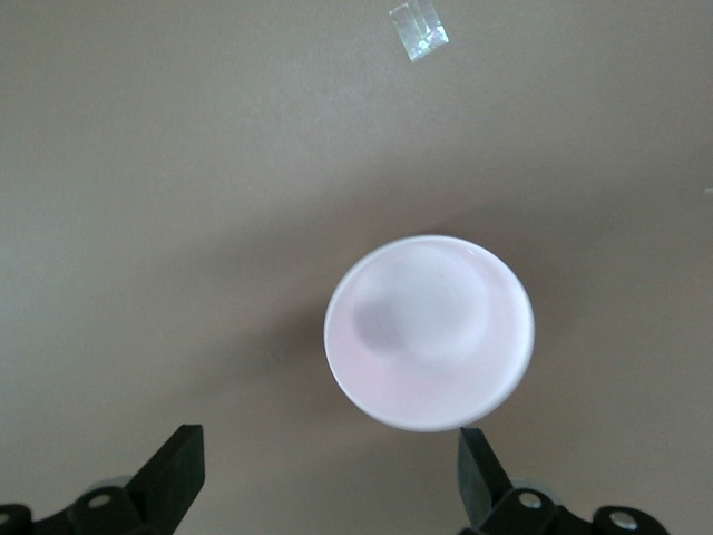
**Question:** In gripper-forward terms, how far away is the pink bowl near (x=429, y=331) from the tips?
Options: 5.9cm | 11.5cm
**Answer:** 11.5cm

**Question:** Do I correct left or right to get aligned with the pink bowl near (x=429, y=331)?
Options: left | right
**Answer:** right

